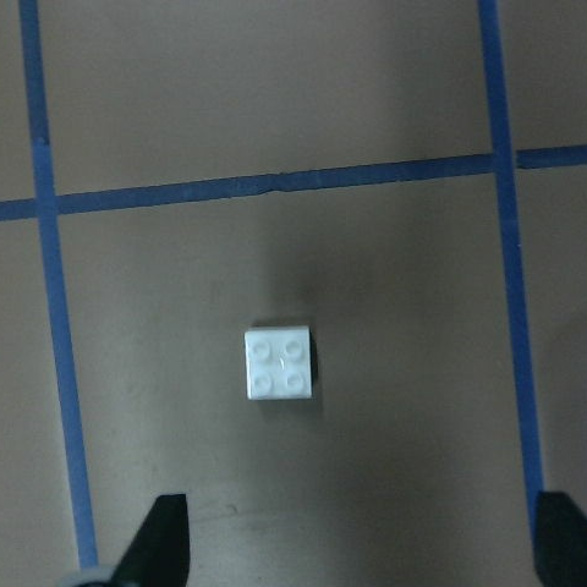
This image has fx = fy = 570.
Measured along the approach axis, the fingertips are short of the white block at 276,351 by 12.4 centimeters.
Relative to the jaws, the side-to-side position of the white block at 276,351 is 3.5 centimeters to the left.
